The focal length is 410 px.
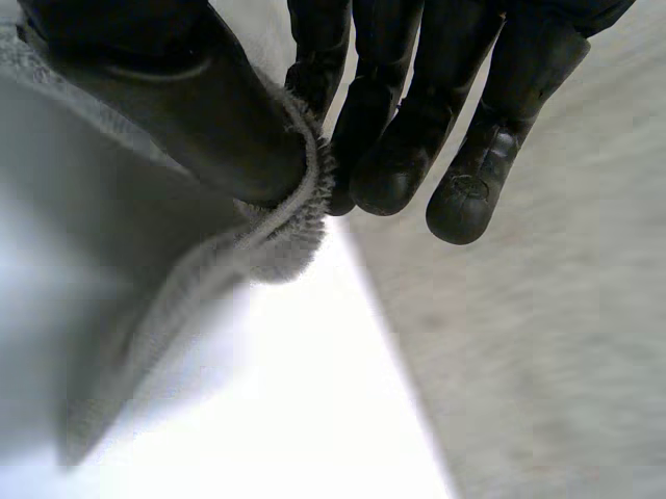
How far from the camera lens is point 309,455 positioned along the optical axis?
0.339 meters

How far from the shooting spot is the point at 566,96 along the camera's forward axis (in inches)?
21.61

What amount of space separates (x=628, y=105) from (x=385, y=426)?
50.8cm

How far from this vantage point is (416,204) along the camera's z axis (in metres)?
0.625

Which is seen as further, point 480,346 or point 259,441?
point 480,346

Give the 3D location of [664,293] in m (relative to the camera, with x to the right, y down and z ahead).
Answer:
(0.400, 0.057, 0.484)

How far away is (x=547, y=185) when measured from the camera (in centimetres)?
54.9

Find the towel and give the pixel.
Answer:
(185, 295)

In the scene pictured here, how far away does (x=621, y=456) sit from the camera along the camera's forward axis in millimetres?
487

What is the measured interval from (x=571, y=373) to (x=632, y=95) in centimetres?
36.3

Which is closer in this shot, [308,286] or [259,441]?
[259,441]

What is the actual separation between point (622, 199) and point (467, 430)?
0.366 m

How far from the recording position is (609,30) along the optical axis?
533mm

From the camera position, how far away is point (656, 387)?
0.480 m

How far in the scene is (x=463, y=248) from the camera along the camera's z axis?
23.20 inches

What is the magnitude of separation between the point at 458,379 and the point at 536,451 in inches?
4.98

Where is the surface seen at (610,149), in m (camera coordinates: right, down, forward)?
(0.361, -0.125, 0.522)

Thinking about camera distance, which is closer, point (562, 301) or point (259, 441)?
point (259, 441)
